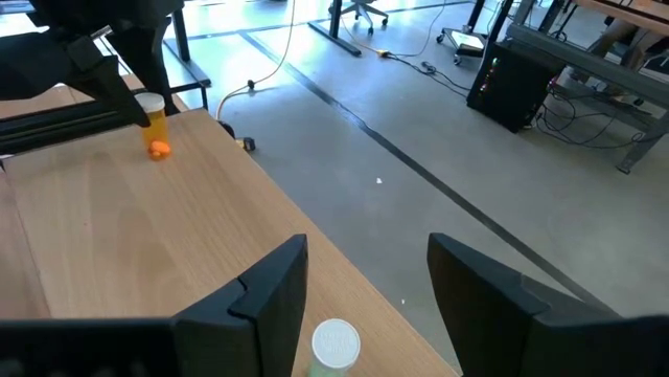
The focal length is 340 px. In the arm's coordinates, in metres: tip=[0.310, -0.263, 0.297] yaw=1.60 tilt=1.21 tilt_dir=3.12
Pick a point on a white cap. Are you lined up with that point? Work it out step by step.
White cap: pixel (336, 339)
Spot straight below the gripper: (335, 364)
Error right in the picture ≈ -0.001 m
Error up in the picture ≈ 0.013 m
Picture right, in the arm's axes = (cos(yaw), sin(yaw)) = (cos(1.60), sin(1.60)) = (-0.029, 1.000)
Picture up, in the arm's axes = (-sin(yaw), cos(yaw)) = (-1.000, -0.029)
Move = error right · picture right + error up · picture up = -0.001 · (-0.029, 1.000) + 0.013 · (-1.000, -0.029) = (-0.013, -0.001) m
Goal = tip + move = (0.310, -0.263) + (-0.013, -0.001) = (0.297, -0.264) m
Distance to move = √((-0.013)² + (-0.001)²) = 0.013 m
Lined up (within 0.02 m)? 0.013 < 0.02, so yes
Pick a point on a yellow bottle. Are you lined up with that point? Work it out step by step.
Yellow bottle: pixel (152, 101)
Spot straight below the gripper: (335, 364)
Error right in the picture ≈ -0.177 m
Error up in the picture ≈ 0.217 m
Picture right, in the arm's axes = (cos(yaw), sin(yaw)) = (cos(1.60), sin(1.60)) = (-0.029, 1.000)
Picture up, in the arm's axes = (-sin(yaw), cos(yaw)) = (-1.000, -0.029)
Move = error right · picture right + error up · picture up = -0.177 · (-0.029, 1.000) + 0.217 · (-1.000, -0.029) = (-0.212, -0.183) m
Goal = tip + move = (0.310, -0.263) + (-0.212, -0.183) = (0.098, -0.446) m
Distance to move = √((-0.212)² + (-0.183)²) = 0.280 m
Lined up (within 0.02 m)? 0.280 ≥ 0.02, so no
